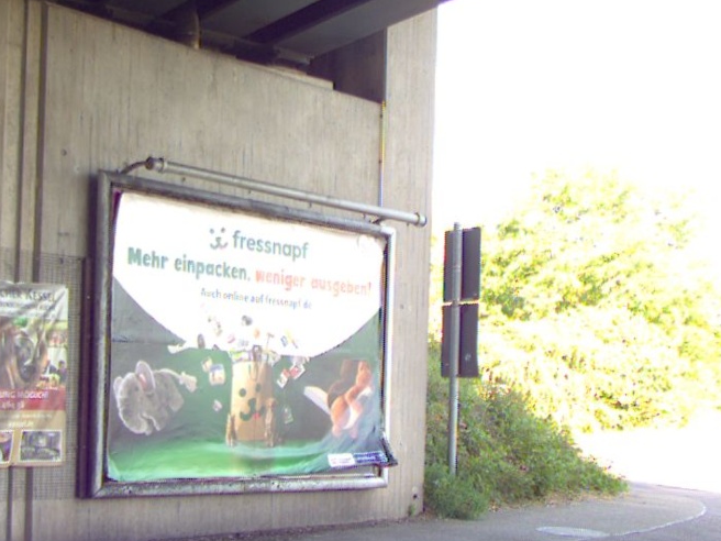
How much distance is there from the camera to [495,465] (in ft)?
46.7

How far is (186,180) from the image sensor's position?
1009 cm

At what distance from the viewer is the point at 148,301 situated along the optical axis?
9640mm

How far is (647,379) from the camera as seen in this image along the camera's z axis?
168 feet

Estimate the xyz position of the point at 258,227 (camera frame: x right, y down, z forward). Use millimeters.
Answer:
(-999, -404, 10694)

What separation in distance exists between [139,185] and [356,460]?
3647mm

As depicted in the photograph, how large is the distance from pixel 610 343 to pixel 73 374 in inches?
1713

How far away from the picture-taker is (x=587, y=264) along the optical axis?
60.8 metres

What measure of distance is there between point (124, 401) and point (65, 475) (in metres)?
0.80

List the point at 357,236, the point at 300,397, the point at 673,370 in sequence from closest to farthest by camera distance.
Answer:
1. the point at 300,397
2. the point at 357,236
3. the point at 673,370

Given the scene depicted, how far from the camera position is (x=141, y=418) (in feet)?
31.0

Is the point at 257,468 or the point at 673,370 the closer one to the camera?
the point at 257,468

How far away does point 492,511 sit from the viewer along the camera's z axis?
1289cm

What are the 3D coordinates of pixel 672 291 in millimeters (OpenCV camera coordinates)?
(14850, 1147, 55862)

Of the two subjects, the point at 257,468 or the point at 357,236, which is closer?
the point at 257,468

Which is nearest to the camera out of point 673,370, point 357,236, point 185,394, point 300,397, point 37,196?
point 37,196

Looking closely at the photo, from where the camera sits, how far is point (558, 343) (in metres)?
50.8

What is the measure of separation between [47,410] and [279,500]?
2877 mm

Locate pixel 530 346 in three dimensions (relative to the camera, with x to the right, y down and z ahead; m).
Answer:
(7.51, 3.41, 50.90)

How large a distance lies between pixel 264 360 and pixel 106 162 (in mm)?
2434

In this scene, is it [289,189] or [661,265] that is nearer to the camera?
[289,189]

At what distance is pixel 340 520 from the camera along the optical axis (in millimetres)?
11395

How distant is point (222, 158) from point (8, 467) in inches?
141
